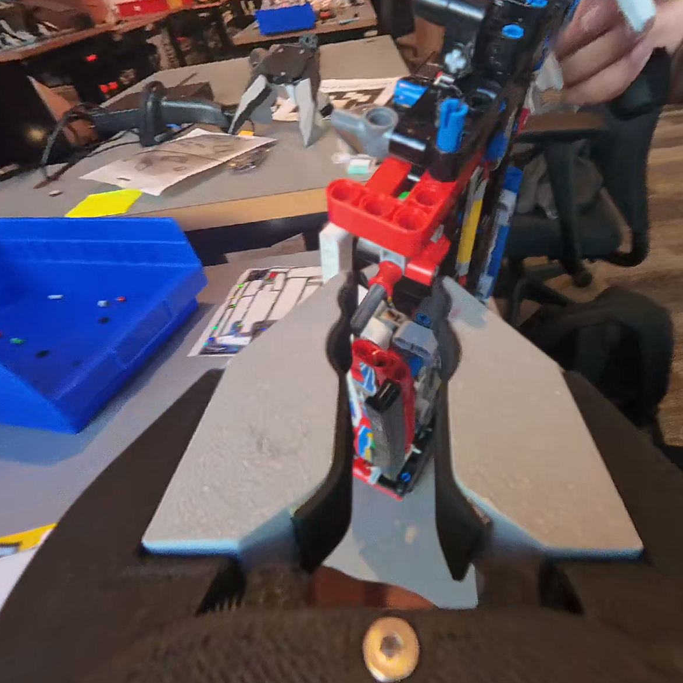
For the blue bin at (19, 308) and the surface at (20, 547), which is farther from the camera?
blue bin at (19, 308)
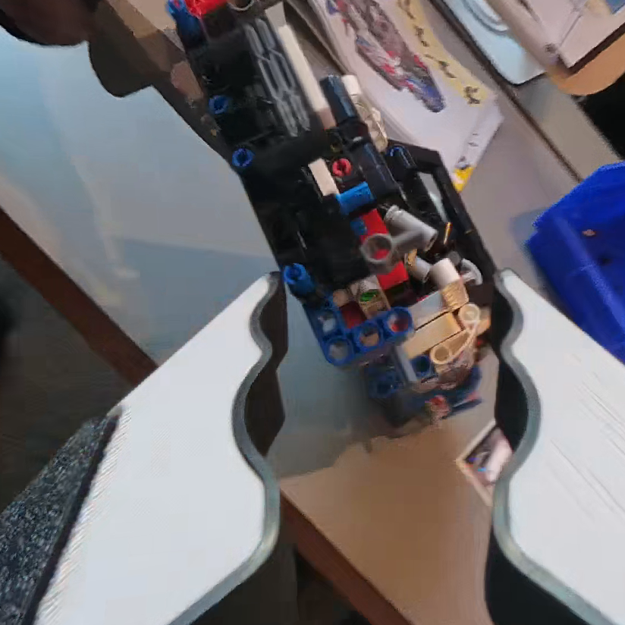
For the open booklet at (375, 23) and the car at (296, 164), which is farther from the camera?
open booklet
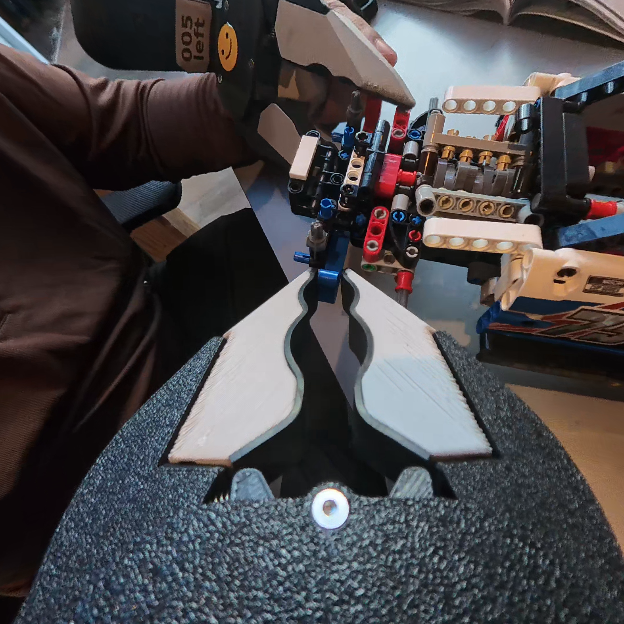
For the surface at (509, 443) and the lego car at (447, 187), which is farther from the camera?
lego car at (447, 187)
